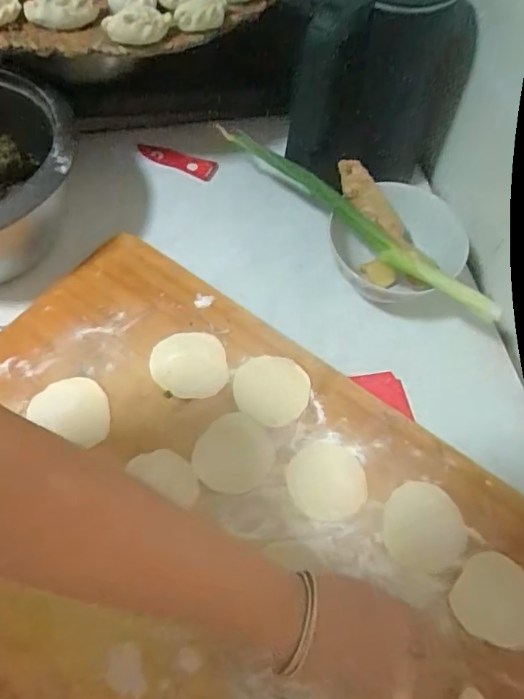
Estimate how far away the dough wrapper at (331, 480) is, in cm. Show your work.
Opposite edges: (325, 439), (325, 522)
Physical span ≈ 7.1 cm
Span in the image = 522 − 439 = 83 px
Focal length ≈ 550 px
Depth = focal length × physical span / span in the image = 550 × 7.1 / 83 = 47.0 cm
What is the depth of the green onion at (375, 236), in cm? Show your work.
Opposite edges: (216, 126), (493, 322)
Physical span ≈ 33.3 cm
Span in the image = √((493 − 216)² + (322 − 126)²) = 339 px
Depth = focal length × physical span / span in the image = 550 × 33.3 / 339 = 54.0 cm
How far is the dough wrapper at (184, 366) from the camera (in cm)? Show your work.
Opposite edges: (148, 366), (228, 366)
Physical span ≈ 7.4 cm
Span in the image = 228 − 148 = 80 px
Depth = focal length × physical span / span in the image = 550 × 7.4 / 80 = 50.9 cm
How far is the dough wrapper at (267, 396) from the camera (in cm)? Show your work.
Opposite edges: (232, 391), (311, 391)
Physical span ≈ 7.2 cm
Span in the image = 311 − 232 = 79 px
Depth = focal length × physical span / span in the image = 550 × 7.2 / 79 = 50.1 cm
